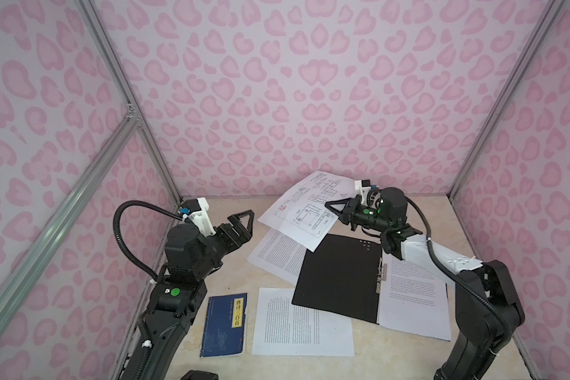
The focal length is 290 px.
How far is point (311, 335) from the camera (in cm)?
86.4
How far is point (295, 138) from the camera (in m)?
1.057
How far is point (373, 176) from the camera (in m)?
1.194
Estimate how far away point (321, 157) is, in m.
1.127
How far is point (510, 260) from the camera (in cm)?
94.6
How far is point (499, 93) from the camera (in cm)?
92.8
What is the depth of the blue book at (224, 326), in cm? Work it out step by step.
Endpoints: (221, 357), (226, 294)
Real size: about 18.4 cm
Apparent size = sqrt((226 - 221)^2 + (357 - 294)^2) = 63 px
Distance from the camera = focal length * real size / apparent size = 290 * 18.4 / 63 = 84.7 cm
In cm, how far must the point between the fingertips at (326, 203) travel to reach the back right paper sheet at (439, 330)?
51.4
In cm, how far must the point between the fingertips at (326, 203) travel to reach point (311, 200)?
5.3
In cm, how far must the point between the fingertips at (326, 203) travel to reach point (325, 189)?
7.6
